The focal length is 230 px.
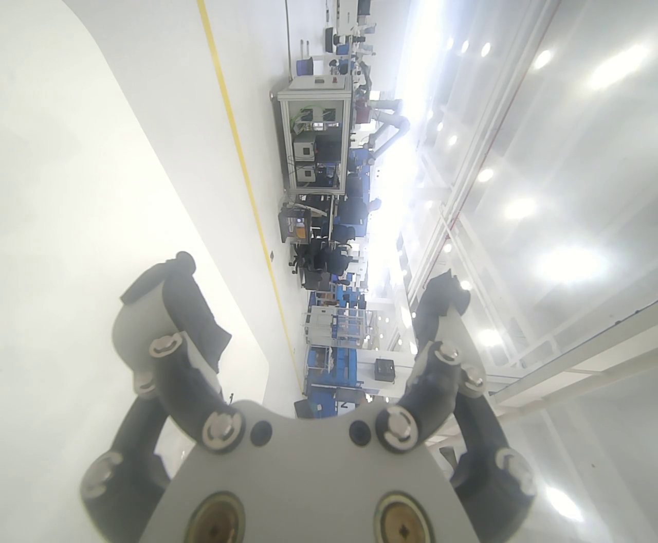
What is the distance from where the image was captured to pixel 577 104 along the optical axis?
123.75 inches

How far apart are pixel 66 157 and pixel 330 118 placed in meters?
2.986

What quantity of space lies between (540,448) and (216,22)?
21.787 ft

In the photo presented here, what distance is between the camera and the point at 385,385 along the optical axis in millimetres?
5352

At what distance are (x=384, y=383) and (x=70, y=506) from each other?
19.509 ft

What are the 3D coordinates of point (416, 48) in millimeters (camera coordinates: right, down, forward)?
(2357, -5198, 5395)

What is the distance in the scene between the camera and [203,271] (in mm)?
489

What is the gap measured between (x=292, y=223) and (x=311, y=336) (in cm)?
336.6

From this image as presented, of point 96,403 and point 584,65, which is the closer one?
point 96,403

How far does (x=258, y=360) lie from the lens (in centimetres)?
80.1

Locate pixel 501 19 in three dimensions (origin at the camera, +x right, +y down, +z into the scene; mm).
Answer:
(3439, -4628, 4246)

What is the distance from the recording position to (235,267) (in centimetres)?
201.0

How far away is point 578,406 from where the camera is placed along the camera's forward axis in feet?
10.988

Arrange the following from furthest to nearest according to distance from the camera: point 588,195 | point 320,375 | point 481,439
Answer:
point 320,375 > point 588,195 > point 481,439

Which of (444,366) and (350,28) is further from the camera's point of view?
(350,28)

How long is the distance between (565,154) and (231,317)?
16.352 feet

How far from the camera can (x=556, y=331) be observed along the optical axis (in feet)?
11.289

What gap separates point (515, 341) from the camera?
13.618ft

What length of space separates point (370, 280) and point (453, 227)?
2529mm

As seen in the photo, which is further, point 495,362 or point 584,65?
point 495,362

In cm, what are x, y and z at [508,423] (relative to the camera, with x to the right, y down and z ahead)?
(356.8, 285.4, 425.6)

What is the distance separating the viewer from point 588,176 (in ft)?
9.611

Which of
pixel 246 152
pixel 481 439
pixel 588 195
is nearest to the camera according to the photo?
pixel 481 439
